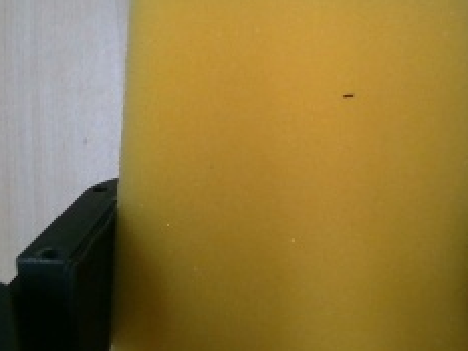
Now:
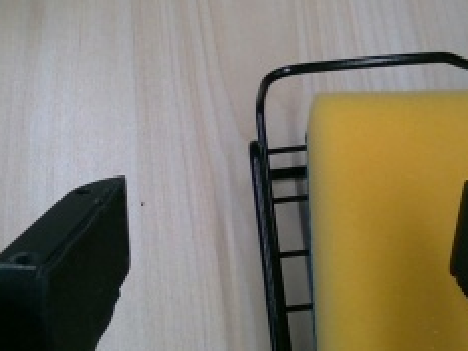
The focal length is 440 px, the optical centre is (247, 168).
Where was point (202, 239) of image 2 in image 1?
hidden
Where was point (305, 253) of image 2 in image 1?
hidden
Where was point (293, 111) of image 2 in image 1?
hidden
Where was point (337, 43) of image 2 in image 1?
out of view
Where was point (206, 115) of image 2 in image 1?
hidden
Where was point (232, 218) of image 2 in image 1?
hidden
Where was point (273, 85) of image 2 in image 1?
out of view
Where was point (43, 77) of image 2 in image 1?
out of view
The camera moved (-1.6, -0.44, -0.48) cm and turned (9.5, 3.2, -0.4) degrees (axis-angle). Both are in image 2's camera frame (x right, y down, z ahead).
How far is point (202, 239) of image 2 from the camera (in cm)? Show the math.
Match in image 1: hidden, so can't triangulate
Depth by eye ≈ 18.1 cm
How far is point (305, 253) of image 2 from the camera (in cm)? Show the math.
Match in image 1: hidden, so can't triangulate
Depth by eye ≈ 17.7 cm
